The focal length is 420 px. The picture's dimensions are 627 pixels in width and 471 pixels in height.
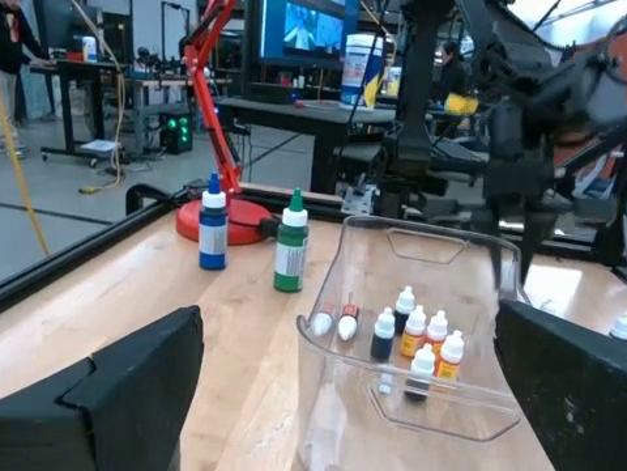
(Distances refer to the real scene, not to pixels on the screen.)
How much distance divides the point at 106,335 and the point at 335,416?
0.705 ft

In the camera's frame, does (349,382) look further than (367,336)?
No

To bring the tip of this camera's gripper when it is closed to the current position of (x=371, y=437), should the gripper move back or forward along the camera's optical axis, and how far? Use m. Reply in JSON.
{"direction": "forward", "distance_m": 0.190}

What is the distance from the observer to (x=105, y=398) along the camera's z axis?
63 mm

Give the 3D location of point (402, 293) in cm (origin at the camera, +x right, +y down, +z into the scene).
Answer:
(9.0, 5.9, 42.7)

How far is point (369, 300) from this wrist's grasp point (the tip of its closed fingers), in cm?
34.4

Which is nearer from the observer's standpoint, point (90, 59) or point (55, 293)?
point (55, 293)

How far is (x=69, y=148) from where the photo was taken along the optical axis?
3.407 meters

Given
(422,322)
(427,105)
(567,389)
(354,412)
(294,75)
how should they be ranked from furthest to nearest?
(294,75) → (427,105) → (422,322) → (354,412) → (567,389)

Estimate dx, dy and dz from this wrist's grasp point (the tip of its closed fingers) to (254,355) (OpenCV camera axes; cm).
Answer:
(-6.1, 8.6, 26.4)

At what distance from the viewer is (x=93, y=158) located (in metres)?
3.533

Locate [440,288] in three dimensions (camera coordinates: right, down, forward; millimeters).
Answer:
(128, 53, 428)

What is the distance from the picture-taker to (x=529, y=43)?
17.55 inches

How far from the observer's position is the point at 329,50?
4.691ft

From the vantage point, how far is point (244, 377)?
346 mm

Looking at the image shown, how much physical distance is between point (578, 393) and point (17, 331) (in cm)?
42.5

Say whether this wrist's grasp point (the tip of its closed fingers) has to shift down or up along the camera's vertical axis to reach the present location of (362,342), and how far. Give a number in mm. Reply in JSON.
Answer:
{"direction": "down", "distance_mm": 83}

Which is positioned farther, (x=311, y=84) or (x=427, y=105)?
(x=311, y=84)

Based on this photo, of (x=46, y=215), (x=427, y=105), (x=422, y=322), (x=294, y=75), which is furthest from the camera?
(x=46, y=215)

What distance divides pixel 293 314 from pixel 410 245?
14.0 centimetres

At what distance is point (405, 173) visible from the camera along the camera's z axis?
672 mm

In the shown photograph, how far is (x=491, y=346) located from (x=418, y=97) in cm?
38.4

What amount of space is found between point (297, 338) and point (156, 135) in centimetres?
393.2

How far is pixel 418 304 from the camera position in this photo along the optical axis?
17.12 inches

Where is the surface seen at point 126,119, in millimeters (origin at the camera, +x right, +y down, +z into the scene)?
(-1587, -978, 3547)

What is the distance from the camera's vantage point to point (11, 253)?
6.647 feet

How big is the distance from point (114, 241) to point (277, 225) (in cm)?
21.6
